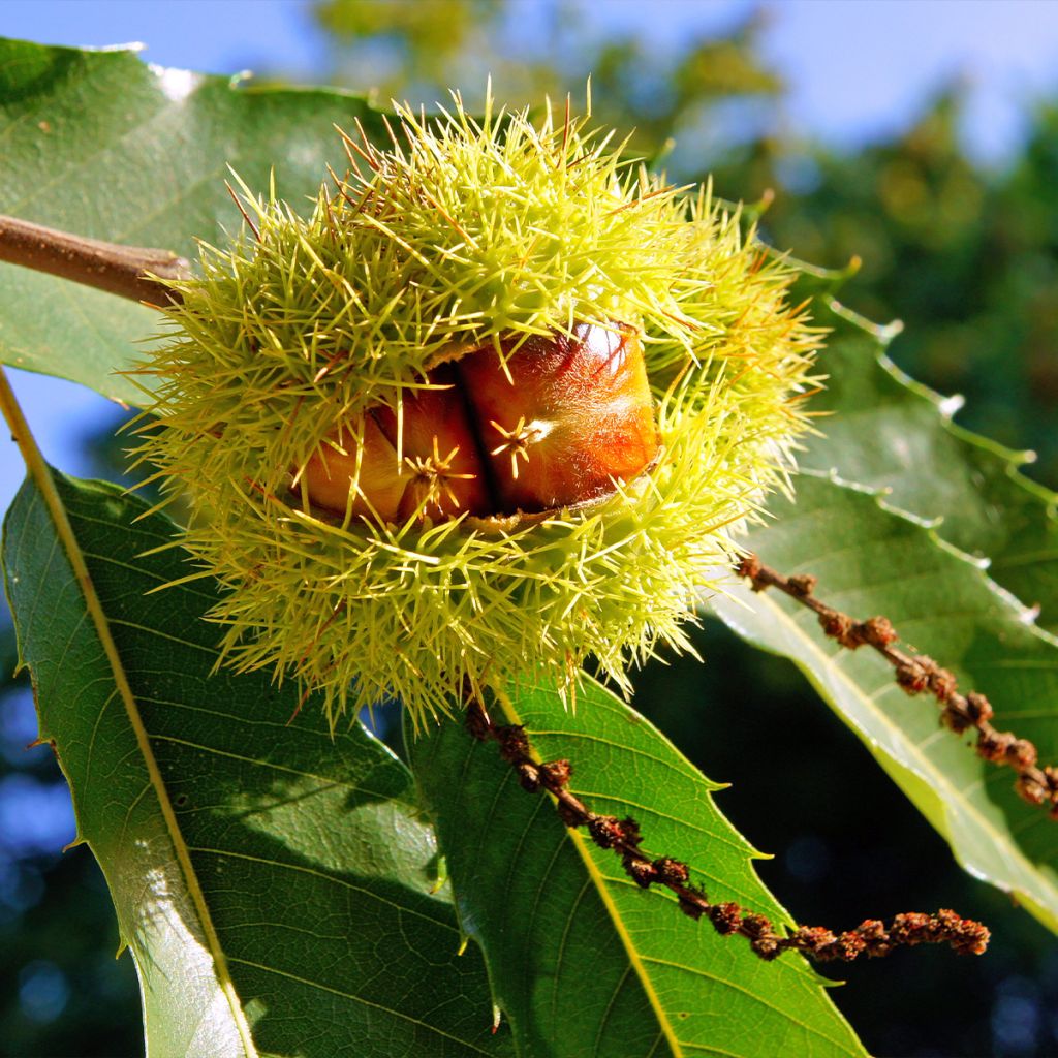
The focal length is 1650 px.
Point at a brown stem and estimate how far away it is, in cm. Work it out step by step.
Pixel: (691, 893)
Edges: (467, 723), (978, 953)
Size in pixels = sqrt((978 - 467)**2 + (953 - 723)**2) = 560 px
Actual size ~ 6.4 cm
Distance = focal length * actual size / size in pixels = 1650 * 6.4 / 560 = 18.9 cm
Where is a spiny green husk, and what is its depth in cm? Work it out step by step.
Pixel: (432, 306)
Edges: (183, 538), (786, 269)
Size in pixels = sqrt((786 - 183)**2 + (538 - 269)**2) = 660 px
Actual size ~ 7.2 cm
Distance = focal length * actual size / size in pixels = 1650 * 7.2 / 660 = 18.0 cm
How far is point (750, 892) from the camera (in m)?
0.195
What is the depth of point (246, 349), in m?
0.179
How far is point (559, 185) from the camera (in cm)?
18.2
